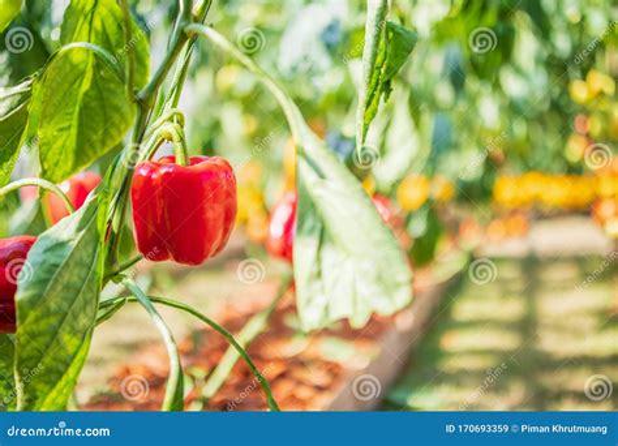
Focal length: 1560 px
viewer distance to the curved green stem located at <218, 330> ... 126 centimetres
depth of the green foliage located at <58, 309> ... 112 centimetres
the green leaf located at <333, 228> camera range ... 112 centimetres
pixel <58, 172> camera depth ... 133 centimetres
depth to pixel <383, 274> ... 110 centimetres
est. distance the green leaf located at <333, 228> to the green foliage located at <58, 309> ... 21 centimetres
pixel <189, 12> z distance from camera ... 116 centimetres
